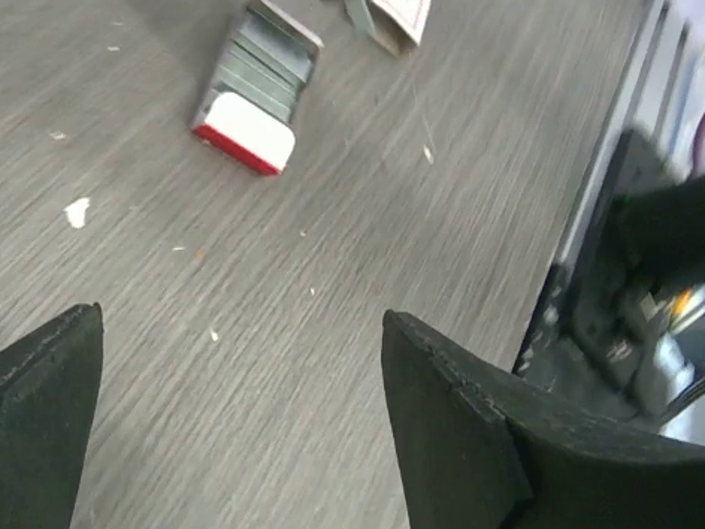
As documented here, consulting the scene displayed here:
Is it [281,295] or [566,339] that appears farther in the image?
[566,339]

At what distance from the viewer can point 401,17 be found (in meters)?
0.32

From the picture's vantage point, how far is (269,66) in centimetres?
26.0

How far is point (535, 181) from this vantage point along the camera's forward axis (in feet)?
1.28

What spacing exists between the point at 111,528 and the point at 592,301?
0.28 meters

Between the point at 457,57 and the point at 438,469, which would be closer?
the point at 438,469

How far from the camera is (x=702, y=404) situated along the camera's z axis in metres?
0.44

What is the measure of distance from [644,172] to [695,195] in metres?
0.08

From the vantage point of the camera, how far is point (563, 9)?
18.99 inches

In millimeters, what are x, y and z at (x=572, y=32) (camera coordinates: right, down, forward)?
(154, -165, 481)

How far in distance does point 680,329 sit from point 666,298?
1.57 inches

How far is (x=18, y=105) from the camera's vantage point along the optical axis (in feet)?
0.65

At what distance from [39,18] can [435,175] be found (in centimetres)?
19.6

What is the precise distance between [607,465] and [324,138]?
239mm

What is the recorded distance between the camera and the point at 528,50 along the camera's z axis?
0.43 metres

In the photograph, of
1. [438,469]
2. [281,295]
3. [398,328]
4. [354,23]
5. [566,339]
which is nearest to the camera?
[438,469]

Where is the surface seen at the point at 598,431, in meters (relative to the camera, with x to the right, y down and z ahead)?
(0.029, 0.020, 0.084)

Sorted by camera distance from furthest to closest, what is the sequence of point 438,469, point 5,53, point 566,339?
point 566,339 → point 5,53 → point 438,469

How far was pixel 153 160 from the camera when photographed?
0.740 feet

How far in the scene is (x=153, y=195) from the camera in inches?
8.73

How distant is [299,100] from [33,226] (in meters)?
0.13

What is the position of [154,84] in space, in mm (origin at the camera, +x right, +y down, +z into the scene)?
(-75, -68, 235)

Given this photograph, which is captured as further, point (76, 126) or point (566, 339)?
point (566, 339)
